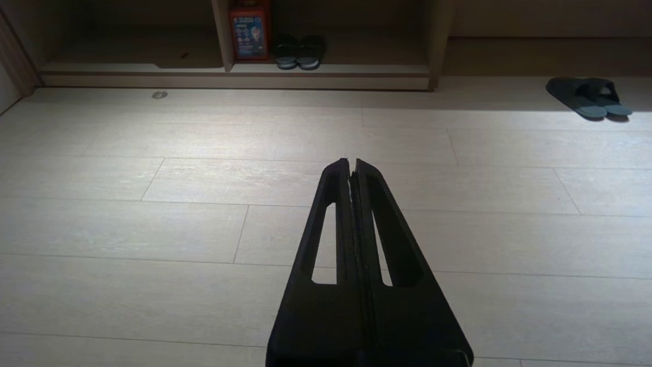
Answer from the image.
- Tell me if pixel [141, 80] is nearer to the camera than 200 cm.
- Yes
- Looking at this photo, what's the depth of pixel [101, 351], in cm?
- 74.5 cm
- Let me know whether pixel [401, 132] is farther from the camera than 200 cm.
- No
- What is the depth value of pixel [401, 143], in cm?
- 125.1 cm
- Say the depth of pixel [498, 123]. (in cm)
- 132.3 cm
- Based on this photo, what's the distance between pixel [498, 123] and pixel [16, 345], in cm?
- 147.4 cm
